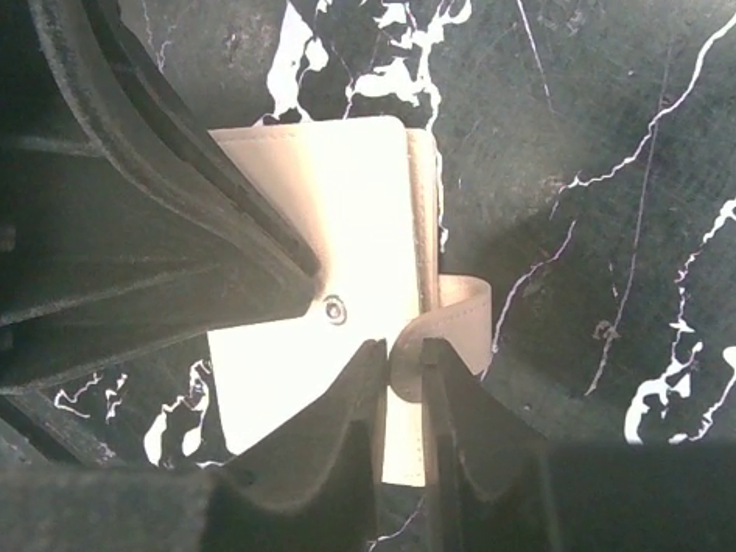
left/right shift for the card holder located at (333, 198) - Left by 12 mm
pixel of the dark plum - No dark plum visible
